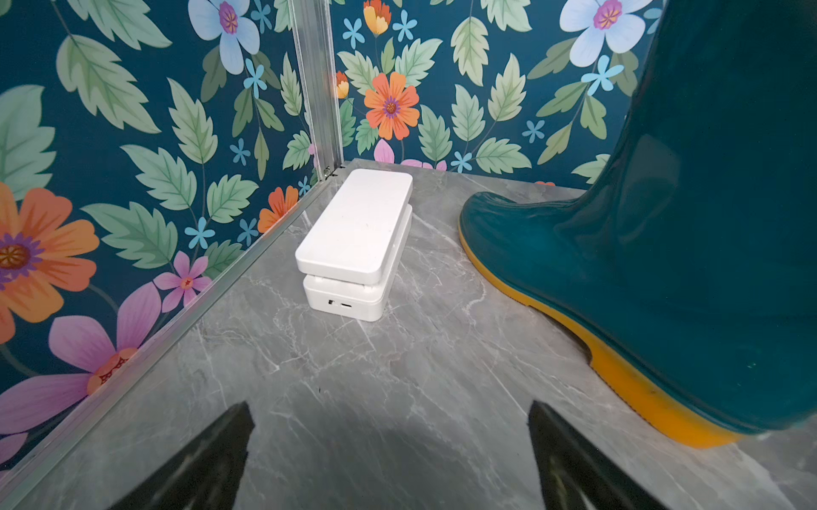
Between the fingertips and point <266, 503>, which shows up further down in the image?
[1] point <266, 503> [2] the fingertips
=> 1
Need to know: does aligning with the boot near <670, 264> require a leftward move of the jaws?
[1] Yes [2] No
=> 2
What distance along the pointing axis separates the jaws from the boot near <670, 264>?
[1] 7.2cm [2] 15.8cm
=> 1
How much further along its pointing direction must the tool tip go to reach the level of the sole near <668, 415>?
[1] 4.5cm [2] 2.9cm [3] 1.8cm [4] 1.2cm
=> 1
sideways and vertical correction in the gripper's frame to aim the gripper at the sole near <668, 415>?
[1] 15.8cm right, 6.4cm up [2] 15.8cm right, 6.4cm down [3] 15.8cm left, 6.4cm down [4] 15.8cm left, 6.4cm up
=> 2
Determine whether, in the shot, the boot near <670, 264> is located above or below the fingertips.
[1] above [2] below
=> 1
